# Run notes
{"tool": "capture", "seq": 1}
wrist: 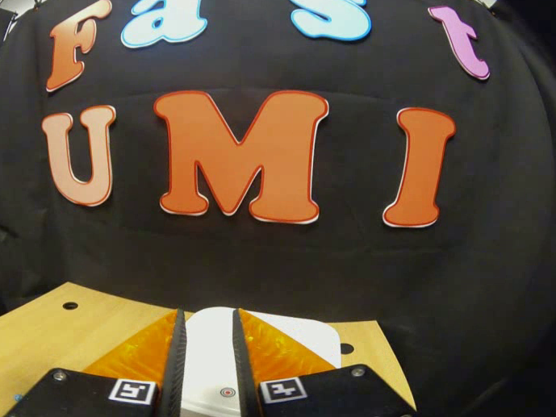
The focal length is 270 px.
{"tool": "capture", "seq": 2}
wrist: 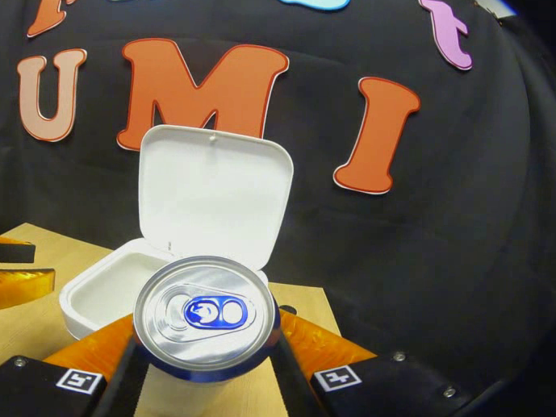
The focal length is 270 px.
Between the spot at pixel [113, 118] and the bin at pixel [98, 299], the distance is 45.3 centimeters.
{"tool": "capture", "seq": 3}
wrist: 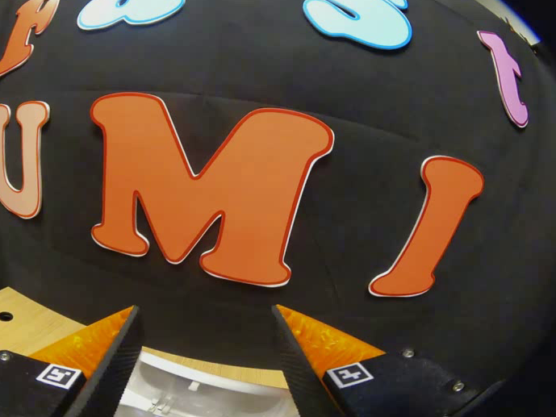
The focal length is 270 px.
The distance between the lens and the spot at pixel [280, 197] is 33.6 centimeters.
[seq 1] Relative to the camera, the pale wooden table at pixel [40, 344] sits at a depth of 31.1 centimeters.
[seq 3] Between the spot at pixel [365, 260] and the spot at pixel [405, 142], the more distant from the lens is the spot at pixel [365, 260].
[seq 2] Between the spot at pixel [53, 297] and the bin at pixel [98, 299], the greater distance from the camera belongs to the spot at pixel [53, 297].
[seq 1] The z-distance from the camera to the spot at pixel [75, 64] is 46.8 centimeters.
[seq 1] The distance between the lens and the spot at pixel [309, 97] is 48.8 centimeters.
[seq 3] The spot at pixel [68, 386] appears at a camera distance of 4.2 centimeters.
